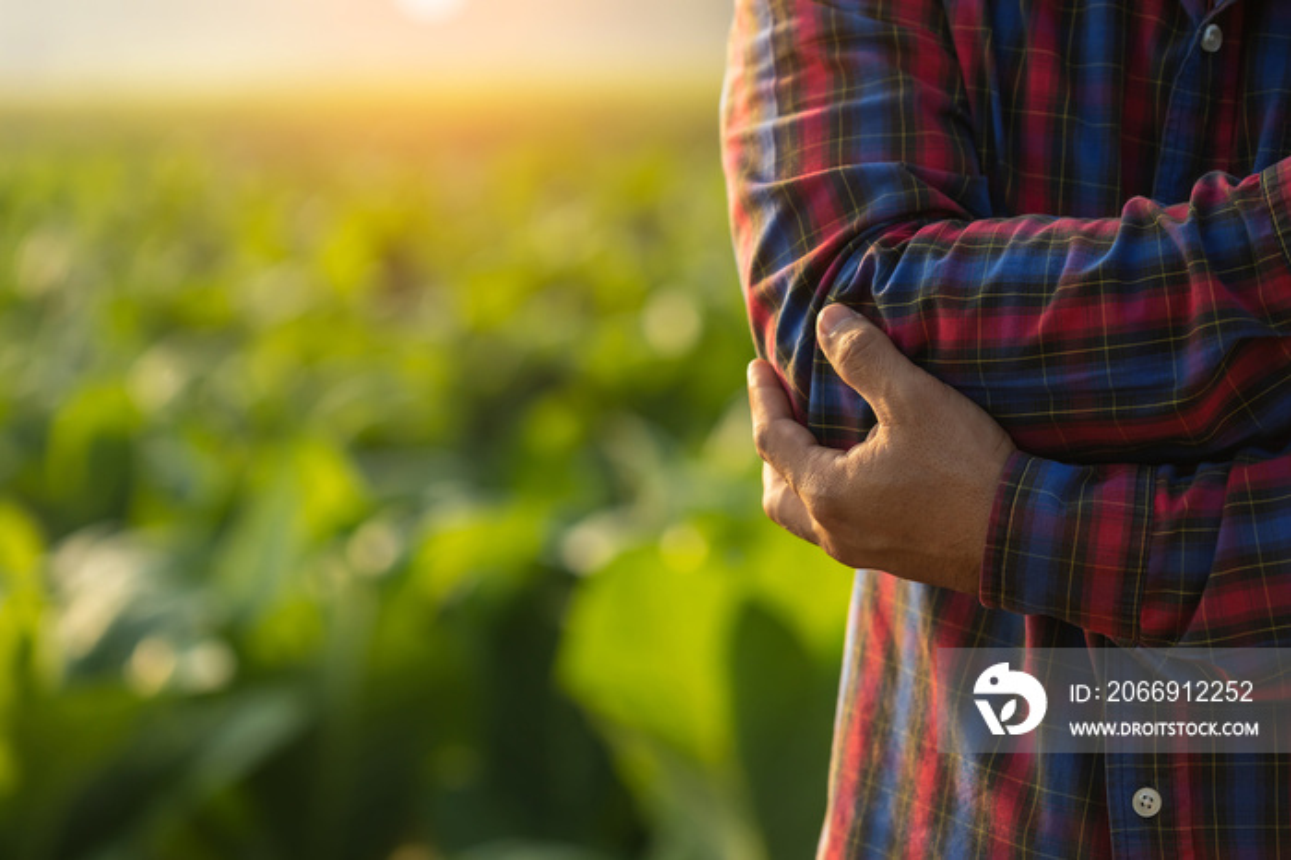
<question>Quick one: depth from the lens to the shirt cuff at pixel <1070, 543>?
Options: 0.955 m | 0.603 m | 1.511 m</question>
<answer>0.955 m</answer>
